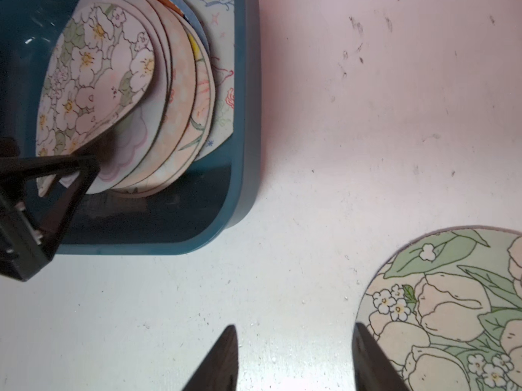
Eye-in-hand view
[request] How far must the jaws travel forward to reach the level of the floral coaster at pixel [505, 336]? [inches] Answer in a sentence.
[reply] Depth-wise, along the approach, the floral coaster at pixel [505, 336] lies in front of the fingers by 2.3 in.
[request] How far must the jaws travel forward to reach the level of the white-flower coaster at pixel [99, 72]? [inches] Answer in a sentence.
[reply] Depth-wise, along the approach, the white-flower coaster at pixel [99, 72] lies in front of the fingers by 7.9 in.
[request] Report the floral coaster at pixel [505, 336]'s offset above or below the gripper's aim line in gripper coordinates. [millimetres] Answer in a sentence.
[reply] The up/down offset of the floral coaster at pixel [505, 336] from the tool axis, in the gripper frame, is 78 mm down.
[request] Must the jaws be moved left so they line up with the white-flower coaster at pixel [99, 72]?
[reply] Yes
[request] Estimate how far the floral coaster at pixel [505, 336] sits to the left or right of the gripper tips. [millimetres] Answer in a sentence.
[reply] The horizontal offset in the image from the tool tip to the floral coaster at pixel [505, 336] is 146 mm right.
